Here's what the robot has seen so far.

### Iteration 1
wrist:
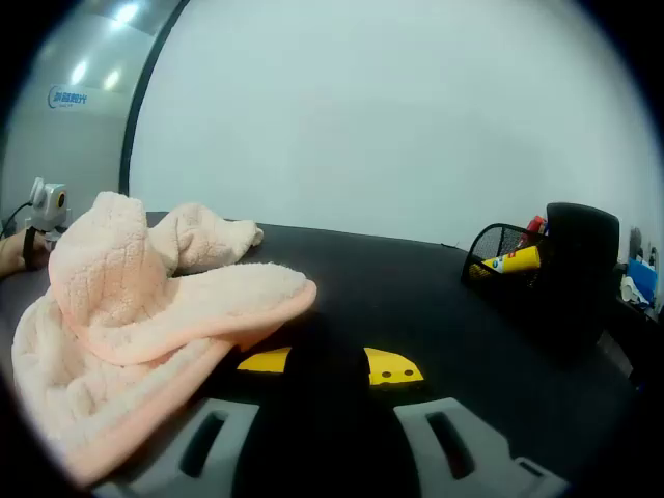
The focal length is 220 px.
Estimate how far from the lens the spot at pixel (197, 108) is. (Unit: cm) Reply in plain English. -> Measured from the camera, the spot at pixel (197, 108) is 55.7 centimetres away.

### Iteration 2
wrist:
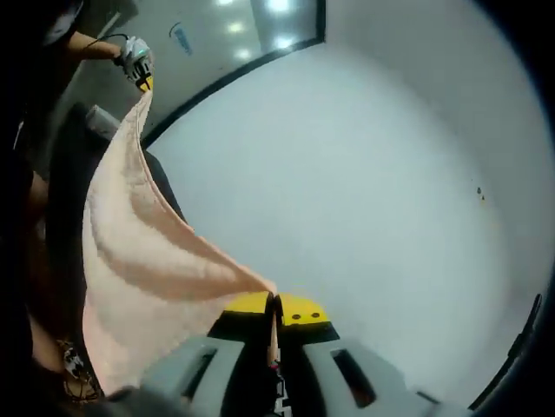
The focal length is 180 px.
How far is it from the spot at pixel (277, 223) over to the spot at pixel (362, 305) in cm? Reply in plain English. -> The estimated distance from the spot at pixel (362, 305) to the spot at pixel (277, 223) is 53.8 centimetres.
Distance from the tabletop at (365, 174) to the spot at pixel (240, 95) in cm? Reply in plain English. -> A string stretched from the spot at pixel (240, 95) to the tabletop at (365, 174) would measure 86.9 centimetres.

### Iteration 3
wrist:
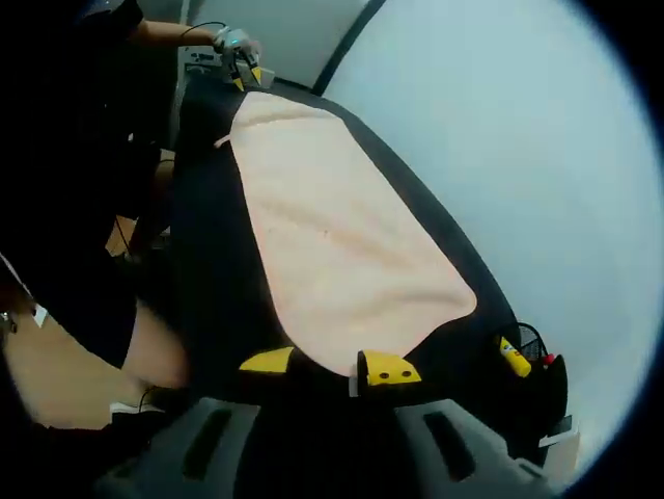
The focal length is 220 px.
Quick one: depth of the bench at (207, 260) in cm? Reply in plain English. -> The camera is separated from the bench at (207, 260) by 16.8 centimetres.
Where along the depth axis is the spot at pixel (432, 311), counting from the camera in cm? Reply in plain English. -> The z-distance from the camera to the spot at pixel (432, 311) is 26.8 centimetres.

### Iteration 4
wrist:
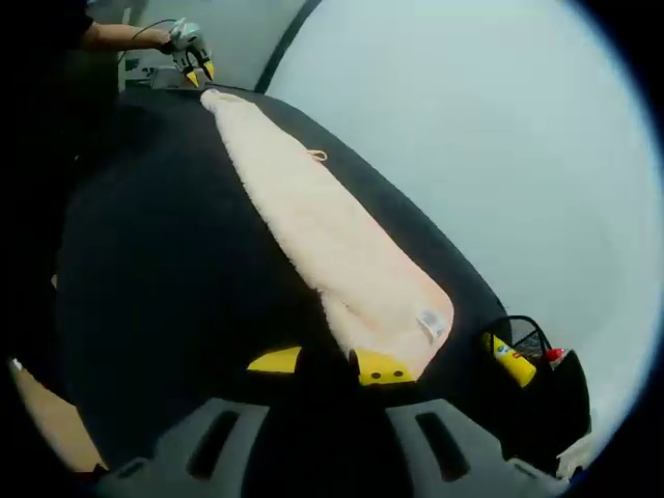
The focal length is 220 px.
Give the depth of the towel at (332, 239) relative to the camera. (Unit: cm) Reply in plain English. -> Judging by eye, the towel at (332, 239) is 21.3 centimetres from the camera.
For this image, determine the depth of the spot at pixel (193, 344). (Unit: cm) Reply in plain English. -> Relative to the camera, the spot at pixel (193, 344) sits at a depth of 10.1 centimetres.
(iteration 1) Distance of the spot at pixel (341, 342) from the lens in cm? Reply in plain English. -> The distance from the camera to the spot at pixel (341, 342) is 14.5 centimetres.
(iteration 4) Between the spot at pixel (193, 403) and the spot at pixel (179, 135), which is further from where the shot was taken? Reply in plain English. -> Of the spot at pixel (179, 135) and the spot at pixel (193, 403), the more distant from the viewpoint is the spot at pixel (179, 135).

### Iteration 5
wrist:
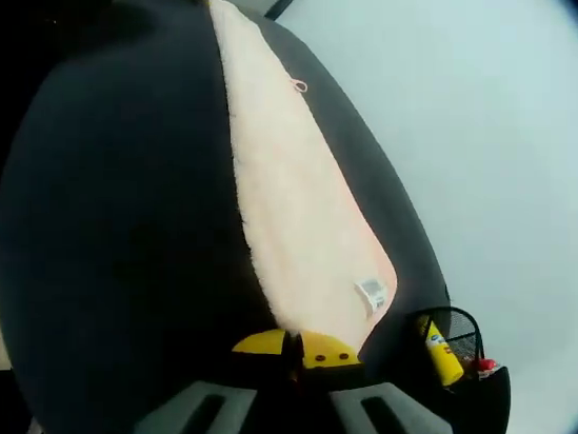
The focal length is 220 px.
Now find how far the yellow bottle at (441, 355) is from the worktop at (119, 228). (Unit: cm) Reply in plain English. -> The direct distance between the worktop at (119, 228) and the yellow bottle at (441, 355) works out to 32.1 centimetres.
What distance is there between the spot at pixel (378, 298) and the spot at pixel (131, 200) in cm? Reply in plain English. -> distance from the spot at pixel (378, 298) to the spot at pixel (131, 200) is roughly 19.4 centimetres
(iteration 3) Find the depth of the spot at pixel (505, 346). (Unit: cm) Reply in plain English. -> The photo places the spot at pixel (505, 346) at a depth of 25.2 centimetres.
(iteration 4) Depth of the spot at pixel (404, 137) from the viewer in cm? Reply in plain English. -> The distance between the lens and the spot at pixel (404, 137) is 54.6 centimetres.
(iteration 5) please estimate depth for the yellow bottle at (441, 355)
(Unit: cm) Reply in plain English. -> Relative to the camera, the yellow bottle at (441, 355) sits at a depth of 17.3 centimetres.
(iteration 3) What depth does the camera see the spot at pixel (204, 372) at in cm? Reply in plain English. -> The photo places the spot at pixel (204, 372) at a depth of 11.7 centimetres.
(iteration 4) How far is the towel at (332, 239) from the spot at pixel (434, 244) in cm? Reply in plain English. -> The 3D distance between the towel at (332, 239) and the spot at pixel (434, 244) comes to 30.3 centimetres.
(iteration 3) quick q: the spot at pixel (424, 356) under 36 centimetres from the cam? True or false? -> true
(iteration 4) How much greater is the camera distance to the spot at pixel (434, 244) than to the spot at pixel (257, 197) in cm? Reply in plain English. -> The spot at pixel (434, 244) sits deeper in the scene than the spot at pixel (257, 197), by 20.4 centimetres.
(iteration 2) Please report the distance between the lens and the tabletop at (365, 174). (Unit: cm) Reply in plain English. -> From the lens, the tabletop at (365, 174) is about 78.6 centimetres away.
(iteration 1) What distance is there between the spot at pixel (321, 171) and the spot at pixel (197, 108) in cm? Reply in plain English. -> The vector from the spot at pixel (321, 171) to the spot at pixel (197, 108) has a length of 54.3 centimetres.
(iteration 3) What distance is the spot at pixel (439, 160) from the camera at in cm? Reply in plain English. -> In camera coordinates, the spot at pixel (439, 160) has a depth of 61.5 centimetres.
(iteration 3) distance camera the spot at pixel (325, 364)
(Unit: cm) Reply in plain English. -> The z-distance from the camera to the spot at pixel (325, 364) is 15.7 centimetres.
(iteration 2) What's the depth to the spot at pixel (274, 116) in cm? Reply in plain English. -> The distance from the camera to the spot at pixel (274, 116) is 90.3 centimetres.
